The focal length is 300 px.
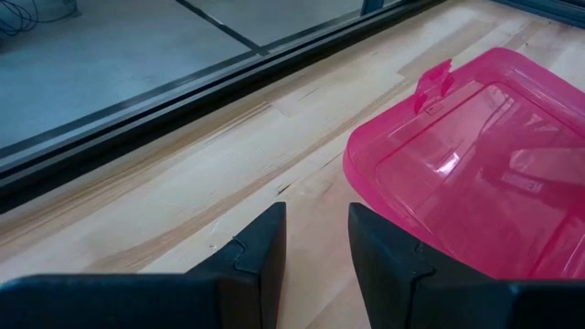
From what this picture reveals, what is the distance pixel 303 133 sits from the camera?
10.14 inches

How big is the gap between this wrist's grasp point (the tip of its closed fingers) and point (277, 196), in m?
0.11

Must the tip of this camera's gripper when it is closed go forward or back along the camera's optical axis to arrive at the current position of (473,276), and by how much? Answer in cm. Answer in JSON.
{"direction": "back", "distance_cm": 5.2}

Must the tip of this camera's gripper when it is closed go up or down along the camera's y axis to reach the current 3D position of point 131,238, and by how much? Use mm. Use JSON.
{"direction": "down", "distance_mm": 27}

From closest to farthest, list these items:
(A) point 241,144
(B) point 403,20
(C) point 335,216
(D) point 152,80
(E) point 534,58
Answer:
1. (C) point 335,216
2. (A) point 241,144
3. (E) point 534,58
4. (B) point 403,20
5. (D) point 152,80

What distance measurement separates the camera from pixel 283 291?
170 millimetres

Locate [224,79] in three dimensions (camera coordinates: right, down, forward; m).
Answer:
(-0.066, -0.082, 0.279)

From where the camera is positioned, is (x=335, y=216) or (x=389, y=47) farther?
(x=389, y=47)

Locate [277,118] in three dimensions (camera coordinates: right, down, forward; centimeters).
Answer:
(-1.6, -4.4, 27.0)

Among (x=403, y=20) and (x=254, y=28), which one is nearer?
(x=403, y=20)

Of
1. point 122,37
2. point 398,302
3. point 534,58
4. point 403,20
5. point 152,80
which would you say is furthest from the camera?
point 122,37

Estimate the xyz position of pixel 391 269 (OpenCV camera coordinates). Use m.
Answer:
(0.024, 0.025, 0.073)

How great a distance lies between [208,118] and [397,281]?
0.23 m

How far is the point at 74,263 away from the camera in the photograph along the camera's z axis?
0.17 meters

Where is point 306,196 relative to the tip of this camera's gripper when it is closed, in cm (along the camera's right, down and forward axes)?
(-0.1, 0.3, 10.5)

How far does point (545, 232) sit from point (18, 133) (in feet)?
6.23

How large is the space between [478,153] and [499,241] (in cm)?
7.9

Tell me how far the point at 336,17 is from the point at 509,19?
83.36 inches

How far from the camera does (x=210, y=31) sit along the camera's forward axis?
2.12 metres

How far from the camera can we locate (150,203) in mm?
205

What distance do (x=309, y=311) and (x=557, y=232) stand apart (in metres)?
0.17

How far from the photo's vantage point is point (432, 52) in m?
0.36

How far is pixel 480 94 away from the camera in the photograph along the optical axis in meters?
0.29

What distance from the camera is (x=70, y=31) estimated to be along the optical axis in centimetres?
202.2

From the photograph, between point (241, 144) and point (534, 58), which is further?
point (534, 58)

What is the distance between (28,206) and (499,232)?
316 mm

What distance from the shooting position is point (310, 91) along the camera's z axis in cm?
29.9
